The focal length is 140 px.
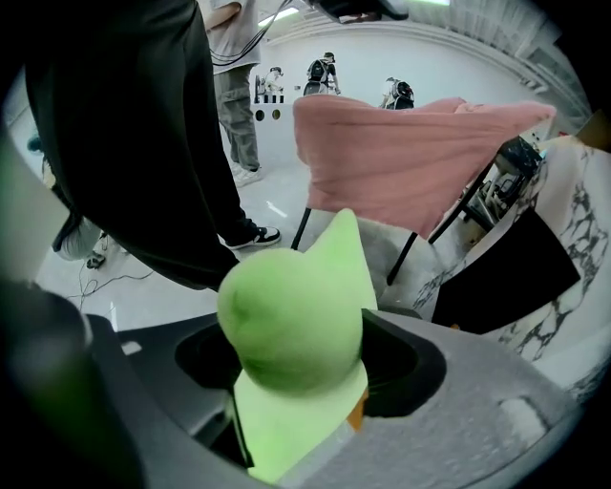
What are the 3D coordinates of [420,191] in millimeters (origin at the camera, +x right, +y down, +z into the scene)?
(317, -128, 318)

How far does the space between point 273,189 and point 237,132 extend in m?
0.47

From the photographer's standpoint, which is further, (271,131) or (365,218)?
(271,131)

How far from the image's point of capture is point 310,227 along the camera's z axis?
2.647 ft

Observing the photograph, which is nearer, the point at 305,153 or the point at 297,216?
the point at 305,153

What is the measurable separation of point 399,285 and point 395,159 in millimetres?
574

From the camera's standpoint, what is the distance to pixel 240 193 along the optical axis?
985mm

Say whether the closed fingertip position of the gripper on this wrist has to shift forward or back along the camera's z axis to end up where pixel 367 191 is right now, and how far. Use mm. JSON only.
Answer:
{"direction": "forward", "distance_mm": 289}

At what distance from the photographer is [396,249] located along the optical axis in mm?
741

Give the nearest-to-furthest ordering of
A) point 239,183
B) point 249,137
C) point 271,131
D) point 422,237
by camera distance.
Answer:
point 422,237, point 249,137, point 239,183, point 271,131

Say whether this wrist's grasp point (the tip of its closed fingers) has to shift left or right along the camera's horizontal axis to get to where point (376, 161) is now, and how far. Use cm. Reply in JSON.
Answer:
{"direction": "right", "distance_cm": 18.7}

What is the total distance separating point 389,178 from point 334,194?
0.588 feet

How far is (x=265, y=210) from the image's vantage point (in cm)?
87.0

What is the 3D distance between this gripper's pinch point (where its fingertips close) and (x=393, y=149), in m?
0.37

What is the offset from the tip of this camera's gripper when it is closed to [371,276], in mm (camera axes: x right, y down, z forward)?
(327, 126, 521)

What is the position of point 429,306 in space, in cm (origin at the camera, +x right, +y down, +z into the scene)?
(47.3, 25.6, 41.2)

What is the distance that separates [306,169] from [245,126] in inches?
26.69

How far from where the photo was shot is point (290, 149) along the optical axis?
156.6 centimetres

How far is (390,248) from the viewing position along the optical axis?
29.25 inches

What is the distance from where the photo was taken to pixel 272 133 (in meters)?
1.27

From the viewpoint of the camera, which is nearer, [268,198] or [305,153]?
[305,153]

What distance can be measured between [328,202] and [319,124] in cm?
25.5

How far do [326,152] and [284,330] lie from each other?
407 mm

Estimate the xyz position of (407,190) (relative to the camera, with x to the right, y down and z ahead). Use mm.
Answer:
(284, -132, 336)

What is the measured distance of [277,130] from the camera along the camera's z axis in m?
1.29

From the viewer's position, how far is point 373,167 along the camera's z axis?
326 millimetres

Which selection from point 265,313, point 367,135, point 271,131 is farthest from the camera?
point 271,131
